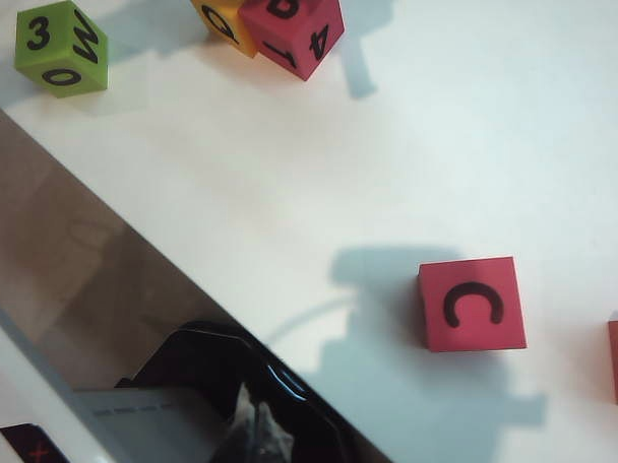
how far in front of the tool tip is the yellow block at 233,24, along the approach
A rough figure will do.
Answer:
approx. 31 cm
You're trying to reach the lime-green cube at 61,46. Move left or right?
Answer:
left
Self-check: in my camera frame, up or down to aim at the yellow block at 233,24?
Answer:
up
